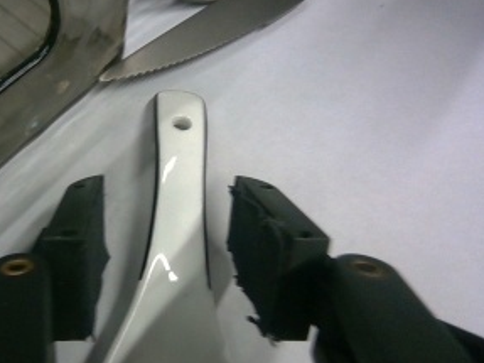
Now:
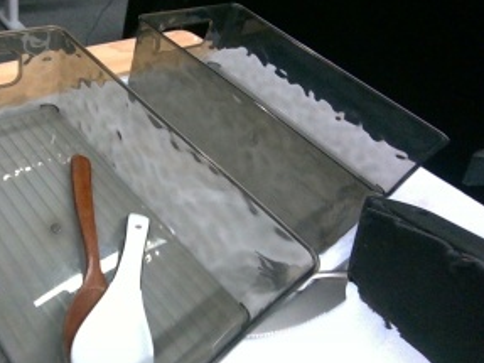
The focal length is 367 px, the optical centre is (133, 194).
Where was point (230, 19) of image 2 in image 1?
out of view
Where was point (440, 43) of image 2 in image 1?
out of view
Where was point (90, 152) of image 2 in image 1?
out of view
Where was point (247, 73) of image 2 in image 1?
out of view
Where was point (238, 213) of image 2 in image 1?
out of view
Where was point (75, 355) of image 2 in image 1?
out of view
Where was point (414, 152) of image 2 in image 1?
out of view
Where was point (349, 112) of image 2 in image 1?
out of view
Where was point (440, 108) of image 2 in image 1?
out of view
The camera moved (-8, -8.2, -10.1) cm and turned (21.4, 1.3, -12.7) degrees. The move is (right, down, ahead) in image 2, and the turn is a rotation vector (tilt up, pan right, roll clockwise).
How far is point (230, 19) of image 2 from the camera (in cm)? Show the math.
Match in image 1: out of view, so can't triangulate
Depth ≈ 42.1 cm
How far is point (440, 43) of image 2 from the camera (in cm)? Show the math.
Match in image 1: out of view, so can't triangulate
Depth ≈ 78.4 cm
